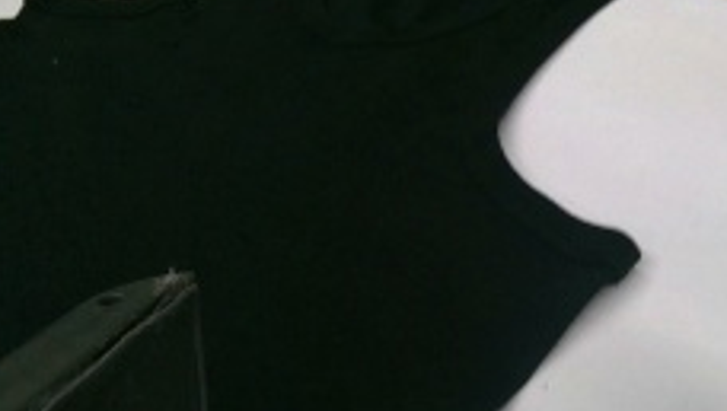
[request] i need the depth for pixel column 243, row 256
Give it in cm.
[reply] 27.3
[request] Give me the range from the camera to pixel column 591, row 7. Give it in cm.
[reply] 35.1
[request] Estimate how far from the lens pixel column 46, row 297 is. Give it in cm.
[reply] 27.8
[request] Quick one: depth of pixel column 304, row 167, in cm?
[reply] 30.2
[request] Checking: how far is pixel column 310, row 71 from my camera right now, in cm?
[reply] 35.3
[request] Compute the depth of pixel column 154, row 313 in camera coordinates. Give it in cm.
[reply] 8.1
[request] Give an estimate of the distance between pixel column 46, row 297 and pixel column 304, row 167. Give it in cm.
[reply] 10.9
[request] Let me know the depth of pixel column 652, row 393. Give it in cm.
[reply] 20.0
